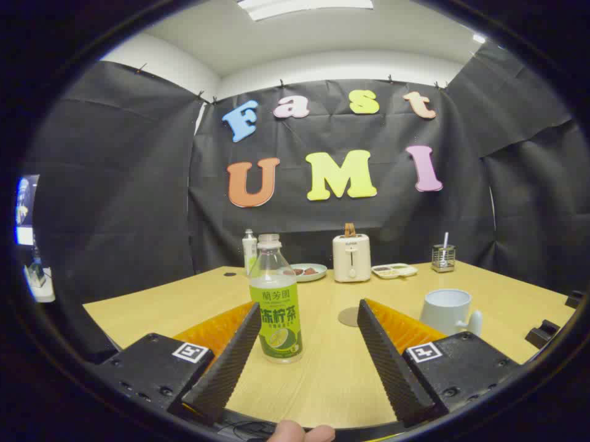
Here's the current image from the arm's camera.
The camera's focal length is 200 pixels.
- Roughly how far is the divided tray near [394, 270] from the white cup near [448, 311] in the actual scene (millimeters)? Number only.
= 451
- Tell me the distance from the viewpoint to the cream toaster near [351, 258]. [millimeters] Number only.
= 590
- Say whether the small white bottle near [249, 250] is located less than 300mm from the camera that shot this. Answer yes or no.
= No
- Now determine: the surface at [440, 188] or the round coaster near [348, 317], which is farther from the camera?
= surface at [440, 188]
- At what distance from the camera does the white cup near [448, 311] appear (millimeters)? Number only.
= 176
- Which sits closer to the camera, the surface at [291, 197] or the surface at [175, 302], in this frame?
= surface at [175, 302]
